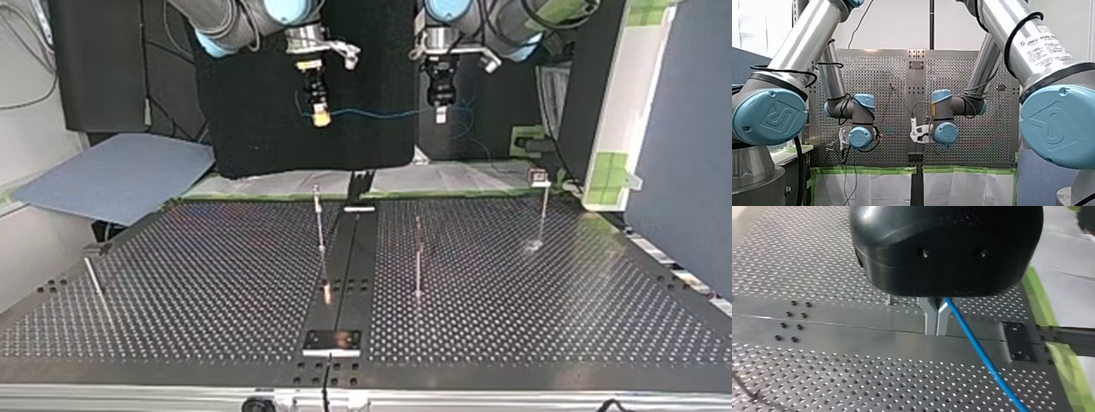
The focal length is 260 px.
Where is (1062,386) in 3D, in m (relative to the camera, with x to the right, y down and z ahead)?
(0.274, 0.128, 0.488)

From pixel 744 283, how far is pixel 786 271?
89 mm

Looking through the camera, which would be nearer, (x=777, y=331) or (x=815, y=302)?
(x=777, y=331)

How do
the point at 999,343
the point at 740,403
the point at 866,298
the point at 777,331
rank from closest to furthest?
the point at 740,403, the point at 777,331, the point at 999,343, the point at 866,298

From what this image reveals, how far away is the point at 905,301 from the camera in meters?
0.588

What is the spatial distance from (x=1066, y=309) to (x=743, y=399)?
685 mm

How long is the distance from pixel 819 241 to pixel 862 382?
0.435 metres

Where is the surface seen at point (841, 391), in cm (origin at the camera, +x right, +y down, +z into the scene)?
(-12.6, 12.4, 43.7)

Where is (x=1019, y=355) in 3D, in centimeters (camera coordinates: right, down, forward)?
(20.6, 7.7, 51.8)

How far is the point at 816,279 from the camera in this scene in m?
0.605

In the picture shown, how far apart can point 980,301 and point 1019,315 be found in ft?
0.306

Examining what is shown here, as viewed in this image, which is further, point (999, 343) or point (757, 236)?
point (757, 236)

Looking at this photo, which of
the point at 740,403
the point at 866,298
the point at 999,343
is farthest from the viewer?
the point at 866,298

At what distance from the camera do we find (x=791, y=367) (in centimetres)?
45.5

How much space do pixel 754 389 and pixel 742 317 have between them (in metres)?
0.168

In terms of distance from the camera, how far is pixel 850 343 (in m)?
0.501

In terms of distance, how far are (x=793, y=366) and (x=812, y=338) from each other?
6.6 centimetres

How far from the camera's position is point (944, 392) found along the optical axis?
45.4cm

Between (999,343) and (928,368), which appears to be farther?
(999,343)

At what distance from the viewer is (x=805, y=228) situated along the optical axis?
0.729 meters

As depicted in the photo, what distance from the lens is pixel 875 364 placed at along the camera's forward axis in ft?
1.563

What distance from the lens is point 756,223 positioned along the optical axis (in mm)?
721

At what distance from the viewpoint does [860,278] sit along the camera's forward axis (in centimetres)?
62.2
